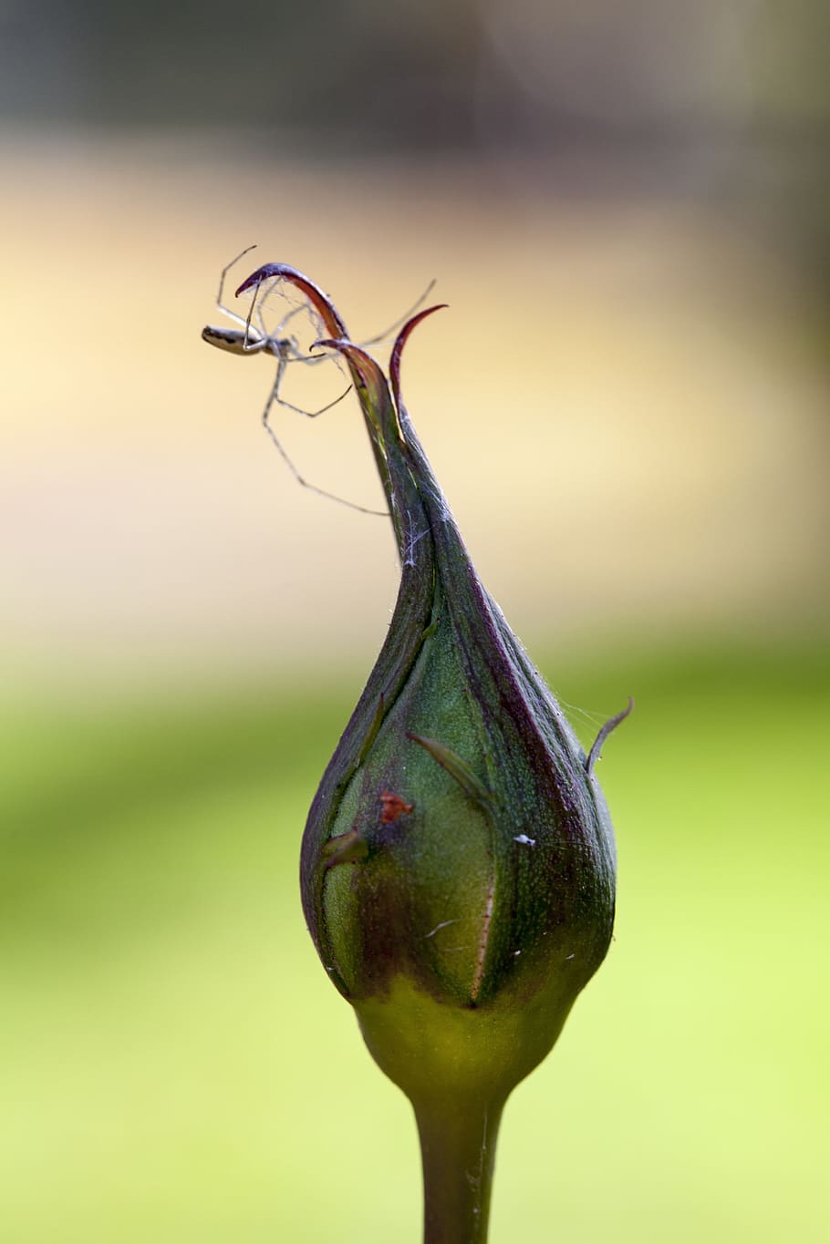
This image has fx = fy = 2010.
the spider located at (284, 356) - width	1cm
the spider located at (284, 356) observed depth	10cm
